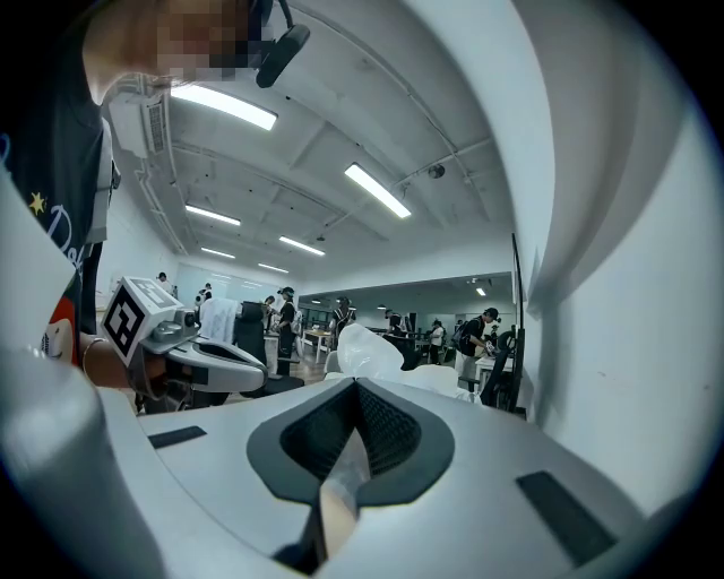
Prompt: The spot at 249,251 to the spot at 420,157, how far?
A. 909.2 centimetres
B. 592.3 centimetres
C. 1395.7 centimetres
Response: B

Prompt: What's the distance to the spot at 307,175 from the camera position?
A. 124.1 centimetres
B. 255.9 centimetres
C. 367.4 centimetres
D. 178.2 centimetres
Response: B

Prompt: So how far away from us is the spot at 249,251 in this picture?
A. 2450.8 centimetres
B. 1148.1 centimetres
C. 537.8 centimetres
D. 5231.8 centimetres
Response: C

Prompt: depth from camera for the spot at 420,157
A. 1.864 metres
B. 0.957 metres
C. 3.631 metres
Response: A

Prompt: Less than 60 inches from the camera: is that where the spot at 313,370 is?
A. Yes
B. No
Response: B

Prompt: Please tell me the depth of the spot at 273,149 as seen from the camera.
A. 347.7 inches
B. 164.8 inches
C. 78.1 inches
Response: C

